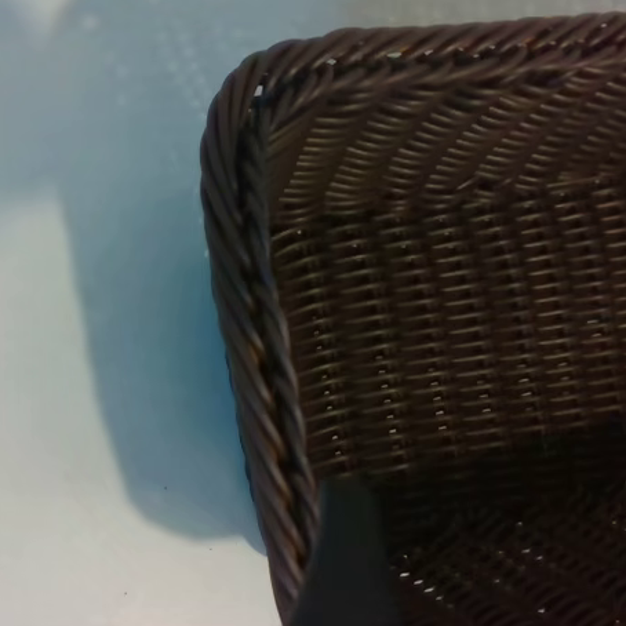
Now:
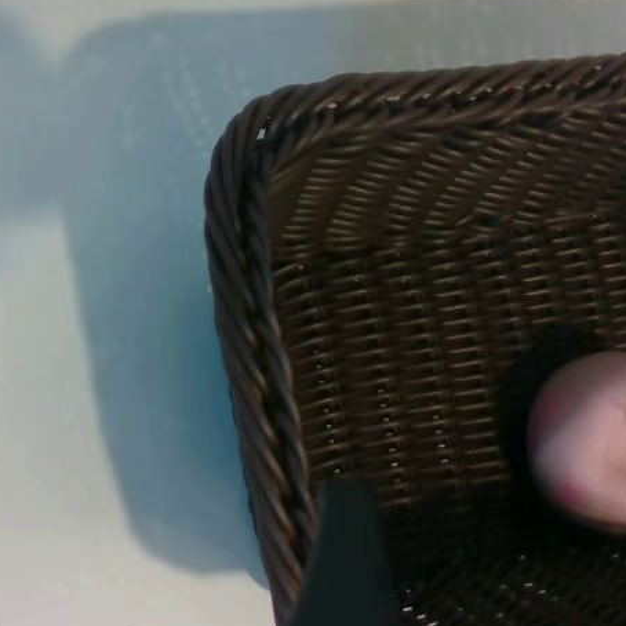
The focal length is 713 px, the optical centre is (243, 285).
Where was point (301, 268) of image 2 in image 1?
[299, 232]
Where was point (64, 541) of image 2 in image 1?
[60, 507]
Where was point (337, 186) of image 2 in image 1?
[336, 147]
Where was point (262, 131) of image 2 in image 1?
[260, 88]
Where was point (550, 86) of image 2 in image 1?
[555, 43]
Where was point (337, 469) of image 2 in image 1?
[334, 435]
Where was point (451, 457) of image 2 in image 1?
[449, 423]
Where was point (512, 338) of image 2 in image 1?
[512, 304]
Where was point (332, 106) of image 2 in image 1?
[332, 62]
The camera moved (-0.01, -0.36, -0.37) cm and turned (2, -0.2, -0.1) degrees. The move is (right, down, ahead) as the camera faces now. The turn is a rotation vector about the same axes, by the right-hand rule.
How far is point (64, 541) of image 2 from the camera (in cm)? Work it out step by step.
Match in image 1: (60, 507)
Lens distortion: small
Corrected for the turn = (60, 507) rotated by (-2, 0.2, 0.1) degrees = (60, 534)
Disparity in y = 534 - 541 = -7 px, too small to triangulate
Estimated depth: about 24.6 cm
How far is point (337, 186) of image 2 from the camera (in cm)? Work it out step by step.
Match in image 1: (336, 147)
Lens distortion: small
Corrected for the turn = (336, 147) rotated by (-2, 0.2, 0.1) degrees = (338, 173)
Disparity in y = 173 - 186 = -13 px
Pixels from centre = 173 - 285 = -112 px
Depth = (focal length * move down - pixels from centre * move ahead) / disparity = (713 * (-0.36) - (-112) * (-0.37)) / (-13) = (-256.68 - 41.44) / (-13) = -298.12 / (-13) = 22.9 cm
